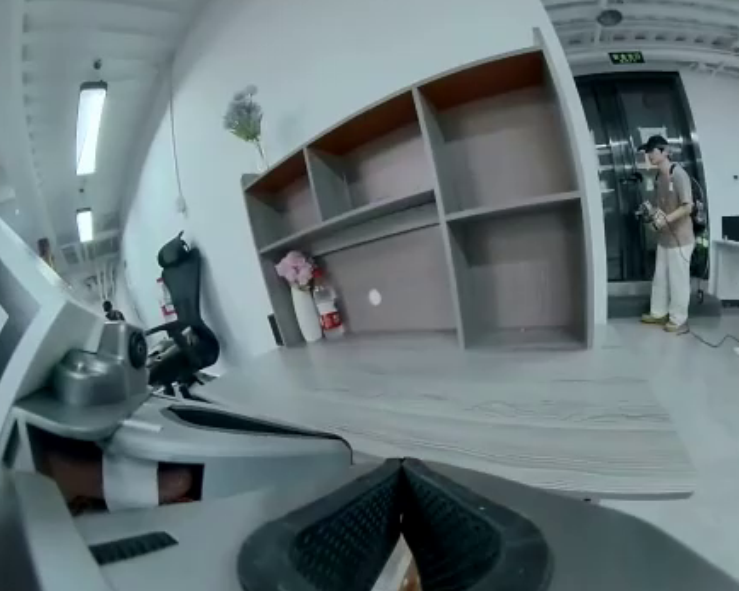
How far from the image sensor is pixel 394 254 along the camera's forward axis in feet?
2.327

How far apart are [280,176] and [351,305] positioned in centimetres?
46.8

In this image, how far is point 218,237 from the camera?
1.293 m

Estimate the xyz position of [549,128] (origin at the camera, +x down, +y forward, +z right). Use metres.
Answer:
(-0.365, 0.423, 0.358)

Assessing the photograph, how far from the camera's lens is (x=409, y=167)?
0.627 meters

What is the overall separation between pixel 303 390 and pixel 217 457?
0.452 m

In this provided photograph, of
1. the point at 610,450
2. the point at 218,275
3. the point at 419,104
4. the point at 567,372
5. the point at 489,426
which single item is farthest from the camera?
the point at 218,275

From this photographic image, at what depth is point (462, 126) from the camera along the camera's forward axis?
528 millimetres

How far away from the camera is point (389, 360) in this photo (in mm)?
547

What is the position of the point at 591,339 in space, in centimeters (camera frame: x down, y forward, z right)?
(6.8, 35.8, 39.9)

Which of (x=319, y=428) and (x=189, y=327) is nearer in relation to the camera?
(x=319, y=428)

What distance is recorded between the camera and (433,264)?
2.124 ft

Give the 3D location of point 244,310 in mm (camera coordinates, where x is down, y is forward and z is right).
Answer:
(68, 1298, -656)

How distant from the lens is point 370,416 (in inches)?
13.79

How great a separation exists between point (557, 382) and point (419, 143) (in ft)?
1.980

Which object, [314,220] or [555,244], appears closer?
[555,244]

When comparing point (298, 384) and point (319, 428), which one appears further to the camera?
point (298, 384)

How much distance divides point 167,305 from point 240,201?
0.644 meters

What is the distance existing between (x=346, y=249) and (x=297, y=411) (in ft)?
1.700

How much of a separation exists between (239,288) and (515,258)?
1.242 m

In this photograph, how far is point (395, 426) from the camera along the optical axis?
311 mm

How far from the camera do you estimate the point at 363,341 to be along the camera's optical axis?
73.6 cm

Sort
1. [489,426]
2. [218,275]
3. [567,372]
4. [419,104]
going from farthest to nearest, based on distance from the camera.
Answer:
[218,275] > [419,104] > [567,372] > [489,426]
